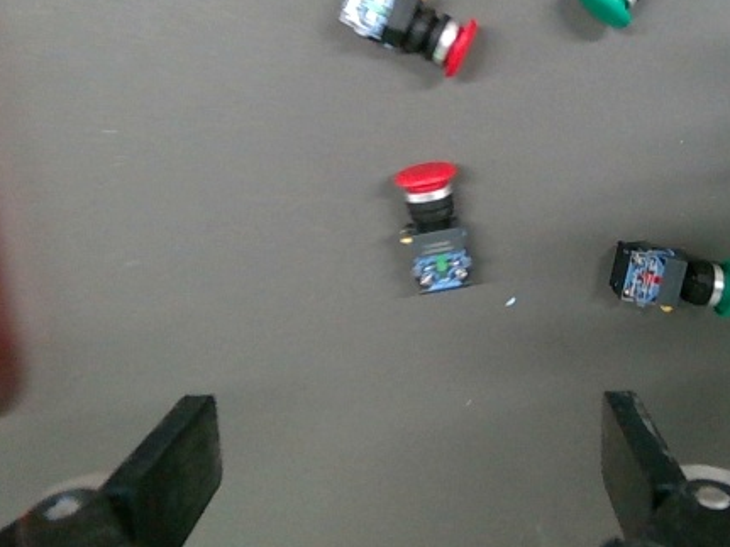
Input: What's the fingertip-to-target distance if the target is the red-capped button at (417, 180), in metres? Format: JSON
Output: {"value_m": 0.248}
